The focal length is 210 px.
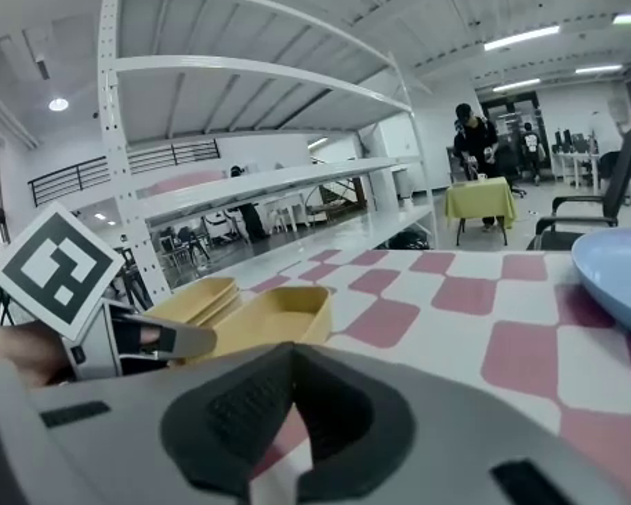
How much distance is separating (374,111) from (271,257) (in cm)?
129.8

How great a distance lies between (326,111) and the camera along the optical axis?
117.0 centimetres

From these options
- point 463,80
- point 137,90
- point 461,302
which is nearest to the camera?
point 461,302

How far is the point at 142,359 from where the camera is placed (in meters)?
0.123

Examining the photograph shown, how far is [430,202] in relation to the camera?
5.479ft

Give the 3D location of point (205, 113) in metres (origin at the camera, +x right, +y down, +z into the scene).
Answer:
(-0.512, -0.656, 0.788)

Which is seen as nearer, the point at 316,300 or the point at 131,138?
the point at 316,300

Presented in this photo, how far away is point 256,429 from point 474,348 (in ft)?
0.612

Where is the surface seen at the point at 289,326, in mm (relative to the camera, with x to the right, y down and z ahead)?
(-33, 97, 263)

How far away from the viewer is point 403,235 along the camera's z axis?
174.5cm

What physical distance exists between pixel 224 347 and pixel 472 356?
0.252 metres

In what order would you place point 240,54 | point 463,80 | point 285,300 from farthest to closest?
point 463,80 → point 240,54 → point 285,300

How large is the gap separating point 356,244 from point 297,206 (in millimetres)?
3165

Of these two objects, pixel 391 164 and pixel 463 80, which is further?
pixel 463 80

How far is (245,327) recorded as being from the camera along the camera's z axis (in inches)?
9.98

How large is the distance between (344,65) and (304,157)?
2451mm

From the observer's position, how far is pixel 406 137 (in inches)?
164.84

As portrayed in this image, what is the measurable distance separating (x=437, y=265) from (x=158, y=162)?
6206 millimetres

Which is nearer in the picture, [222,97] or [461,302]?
[461,302]

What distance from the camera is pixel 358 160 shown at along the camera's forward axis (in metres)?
0.932

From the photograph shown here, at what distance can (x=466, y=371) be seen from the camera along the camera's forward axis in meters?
0.138

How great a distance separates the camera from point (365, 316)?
254 mm

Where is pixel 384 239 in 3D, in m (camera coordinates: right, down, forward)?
(0.376, -0.070, 1.109)
